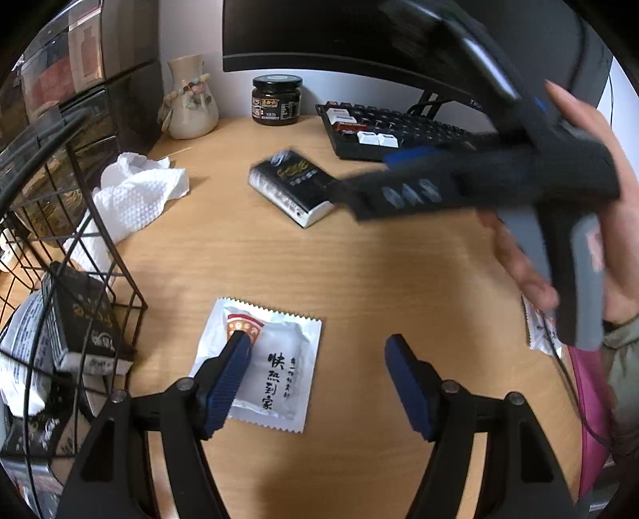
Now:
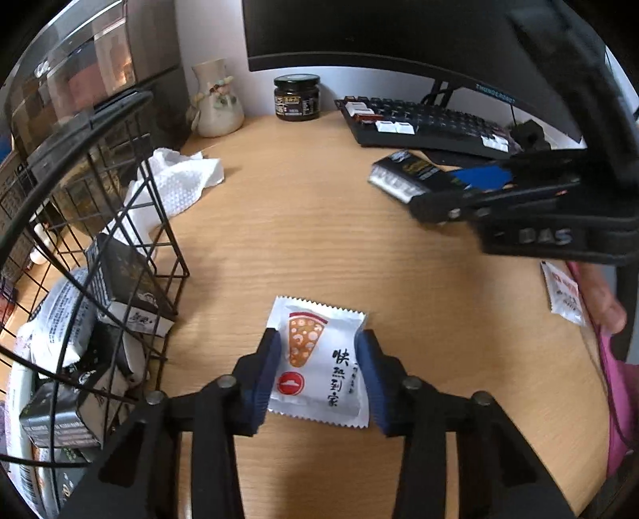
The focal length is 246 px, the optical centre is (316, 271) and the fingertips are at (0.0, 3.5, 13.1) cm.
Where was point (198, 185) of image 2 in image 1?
[161, 197]
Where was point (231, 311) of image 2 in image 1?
[191, 349]
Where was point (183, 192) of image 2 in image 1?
[145, 206]
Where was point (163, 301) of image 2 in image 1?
[120, 340]
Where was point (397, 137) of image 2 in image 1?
[380, 150]
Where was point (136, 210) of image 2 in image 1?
[88, 237]
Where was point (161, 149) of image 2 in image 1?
[126, 154]
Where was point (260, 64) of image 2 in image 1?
[237, 63]
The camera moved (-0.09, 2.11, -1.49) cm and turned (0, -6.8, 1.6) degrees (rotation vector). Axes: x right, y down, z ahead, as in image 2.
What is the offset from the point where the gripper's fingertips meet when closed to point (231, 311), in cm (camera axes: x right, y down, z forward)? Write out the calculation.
Match in image 1: (191, 349)
Lens distortion: too large to triangulate
Estimated depth ≈ 13.7 cm
Right of the camera ≈ -5.0 cm
Down from the camera ≈ 2.3 cm
Offset = (right, down, depth) - fingertips = (-5.0, 2.3, 13.7) - (0.0, 3.5, 13.1) = (-5.0, -1.2, 0.6) cm
Between the fingers? maybe
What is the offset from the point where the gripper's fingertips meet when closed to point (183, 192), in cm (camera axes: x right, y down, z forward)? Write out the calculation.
Match in image 1: (145, 206)
Lens distortion: significant, but it mostly cancels in the depth
Without the rotation = (145, 206) rotated by (0, 6.8, -1.6) degrees = (184, 215)
Disparity in y = 215 - 192 = 23 px
Pixels from centre = 215 - 271 = -56 px
Depth = (focal length · move down - pixels from centre · move ahead) / disparity = (246 · 2.11 - (-56) · (-1.49)) / 23 = (519.06 - 83.44) / 23 = 435.62 / 23 = 18.9 cm
Right of the camera ≈ -11.8 cm
Down from the camera ≈ -7.2 cm
Offset = (right, down, depth) - fingertips = (-11.8, -7.2, 18.9) - (0.0, 3.5, 13.1) = (-11.8, -10.7, 5.8) cm
Between the fingers? no
